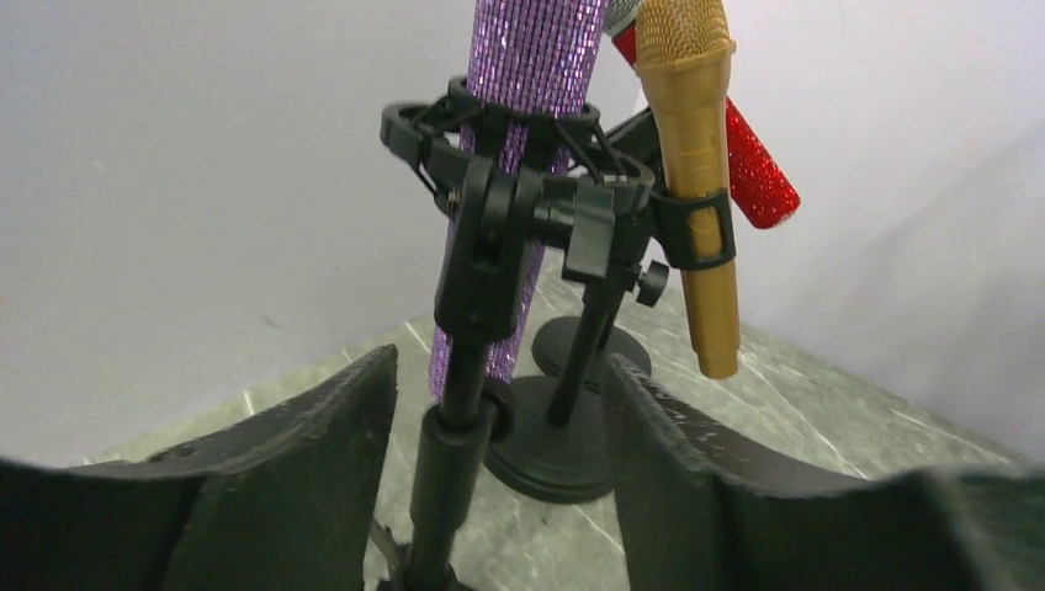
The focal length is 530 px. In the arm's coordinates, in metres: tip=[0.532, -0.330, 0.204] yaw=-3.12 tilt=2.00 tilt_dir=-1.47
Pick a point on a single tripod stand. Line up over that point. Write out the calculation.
Single tripod stand: pixel (475, 265)
Where the gripper would land: (490, 404)
Offset right in the image ~ -0.010 m
Offset up in the image ~ -0.019 m, after correcting for the viewing angle (in raw pixels, the point is above the landing spot)
Image right, in the arm's axes = (cos(yaw), sin(yaw)) = (cos(-3.12), sin(-3.12)) = (-1.000, -0.022)
Image up, in the arm's axes = (-sin(yaw), cos(yaw)) = (0.022, -1.000)
Move = offset right * image right + offset up * image up = -0.010 * (-1.000, -0.022) + (-0.019) * (0.022, -1.000) = (0.010, 0.019) m
Goal = tip + move = (0.532, -0.330) + (0.010, 0.019) = (0.542, -0.311) m
Length of the move = sqrt(0.010**2 + 0.019**2) = 0.021 m
Lined up already (within 0.02 m)? 0.021 >= 0.02, so no
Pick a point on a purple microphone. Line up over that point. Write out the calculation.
Purple microphone: pixel (531, 56)
Where the gripper would land: (490, 404)
Offset right in the image ~ -0.005 m, after correcting for the viewing angle (in raw pixels, the point is right of the landing spot)
Offset up in the image ~ 0.051 m
Image right, in the arm's axes = (cos(yaw), sin(yaw)) = (cos(-3.12), sin(-3.12)) = (-1.000, -0.022)
Image up, in the arm's axes = (-sin(yaw), cos(yaw)) = (0.022, -1.000)
Move = offset right * image right + offset up * image up = -0.005 * (-1.000, -0.022) + 0.051 * (0.022, -1.000) = (0.006, -0.051) m
Goal = tip + move = (0.532, -0.330) + (0.006, -0.051) = (0.538, -0.381) m
Length of the move = sqrt(0.006**2 + (-0.051)**2) = 0.051 m
Lined up already (within 0.02 m)? 0.051 >= 0.02, so no
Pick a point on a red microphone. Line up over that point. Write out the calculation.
Red microphone: pixel (758, 172)
Where the gripper would land: (490, 404)
Offset right in the image ~ 0.177 m
Offset up in the image ~ 0.262 m
Image right, in the arm's axes = (cos(yaw), sin(yaw)) = (cos(-3.12), sin(-3.12)) = (-1.000, -0.022)
Image up, in the arm's axes = (-sin(yaw), cos(yaw)) = (0.022, -1.000)
Move = offset right * image right + offset up * image up = 0.177 * (-1.000, -0.022) + 0.262 * (0.022, -1.000) = (-0.171, -0.266) m
Goal = tip + move = (0.532, -0.330) + (-0.171, -0.266) = (0.361, -0.596) m
Length of the move = sqrt((-0.171)**2 + (-0.266)**2) = 0.316 m
Lined up already (within 0.02 m)? 0.316 >= 0.02, so no
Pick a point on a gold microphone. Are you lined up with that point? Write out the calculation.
Gold microphone: pixel (696, 185)
Where the gripper would land: (490, 404)
Offset right in the image ~ 0.099 m
Offset up in the image ~ 0.162 m
Image right, in the arm's axes = (cos(yaw), sin(yaw)) = (cos(-3.12), sin(-3.12)) = (-1.000, -0.022)
Image up, in the arm's axes = (-sin(yaw), cos(yaw)) = (0.022, -1.000)
Move = offset right * image right + offset up * image up = 0.099 * (-1.000, -0.022) + 0.162 * (0.022, -1.000) = (-0.095, -0.164) m
Goal = tip + move = (0.532, -0.330) + (-0.095, -0.164) = (0.437, -0.494) m
Length of the move = sqrt((-0.095)**2 + (-0.164)**2) = 0.190 m
Lined up (within 0.02 m)? 0.190 >= 0.02, so no
